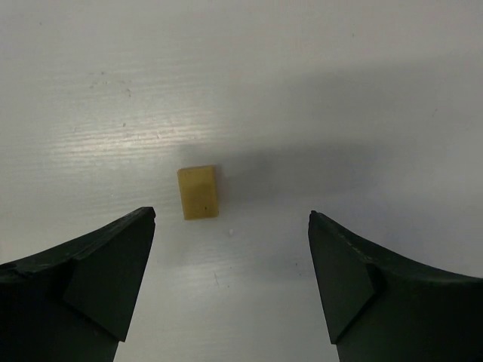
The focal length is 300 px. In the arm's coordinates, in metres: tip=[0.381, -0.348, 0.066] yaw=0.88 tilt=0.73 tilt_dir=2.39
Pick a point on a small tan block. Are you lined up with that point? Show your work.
Small tan block: at (197, 181)
Going straight down, the gripper lands at: (229, 197)
Error right in the image ≈ -0.019 m
Error up in the image ≈ 0.012 m
Image right, in the arm's axes = (cos(yaw), sin(yaw)) = (cos(0.88), sin(0.88)) = (0.637, 0.771)
Image up, in the arm's axes = (-sin(yaw), cos(yaw)) = (-0.771, 0.637)
Move = error right × image right + error up × image up = -0.019 × (0.637, 0.771) + 0.012 × (-0.771, 0.637) = (-0.021, -0.007) m
Target = tip + move = (0.381, -0.348) + (-0.021, -0.007) = (0.360, -0.355) m
Distance to move = √((-0.021)² + (-0.007)²) = 0.022 m
Lined up (within 0.02 m)? 0.022 ≥ 0.02, so no
